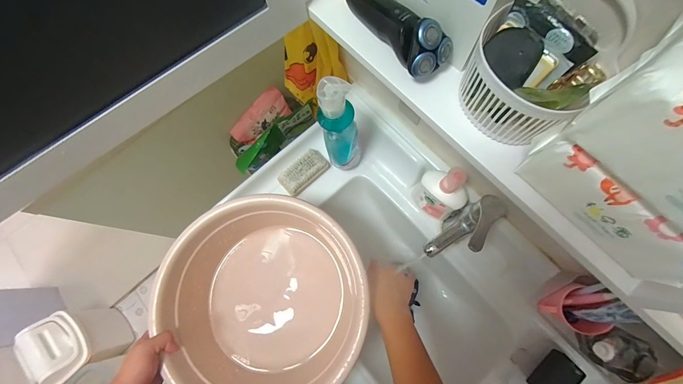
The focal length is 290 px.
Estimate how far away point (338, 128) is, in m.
0.533
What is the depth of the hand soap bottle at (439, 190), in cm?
59.0
